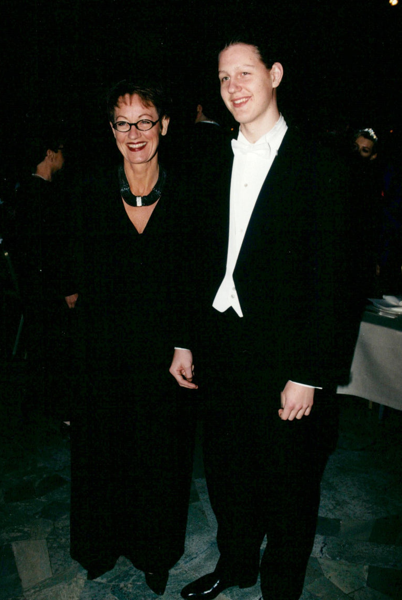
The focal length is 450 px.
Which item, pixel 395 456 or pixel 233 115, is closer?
pixel 233 115

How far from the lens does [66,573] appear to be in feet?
5.80

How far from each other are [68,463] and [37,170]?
1.72 m

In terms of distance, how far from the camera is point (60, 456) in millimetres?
2595

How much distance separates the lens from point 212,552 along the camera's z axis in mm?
1893

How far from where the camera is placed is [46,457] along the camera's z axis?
8.45 ft

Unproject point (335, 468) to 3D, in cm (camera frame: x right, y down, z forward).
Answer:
(75, 94, 250)

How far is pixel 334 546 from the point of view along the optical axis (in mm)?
1929

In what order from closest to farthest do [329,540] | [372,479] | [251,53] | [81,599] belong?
[251,53] → [81,599] → [329,540] → [372,479]

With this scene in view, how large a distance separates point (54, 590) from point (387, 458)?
1.89 meters

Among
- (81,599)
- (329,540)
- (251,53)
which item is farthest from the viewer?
(329,540)

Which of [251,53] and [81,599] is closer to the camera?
[251,53]

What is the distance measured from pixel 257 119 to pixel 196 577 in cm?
168

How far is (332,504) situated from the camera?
2.21 m

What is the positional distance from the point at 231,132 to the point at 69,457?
7.56 ft

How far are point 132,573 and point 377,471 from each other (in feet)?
4.72

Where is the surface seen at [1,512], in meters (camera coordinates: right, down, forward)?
(-0.94, 0.99, 2.11)

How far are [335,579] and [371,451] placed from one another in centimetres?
107

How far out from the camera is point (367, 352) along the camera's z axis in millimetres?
2053

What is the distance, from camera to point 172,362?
5.20 feet

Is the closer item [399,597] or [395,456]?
[399,597]

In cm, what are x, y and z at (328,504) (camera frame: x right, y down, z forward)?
(63, 100, 221)

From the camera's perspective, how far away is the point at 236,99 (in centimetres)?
130
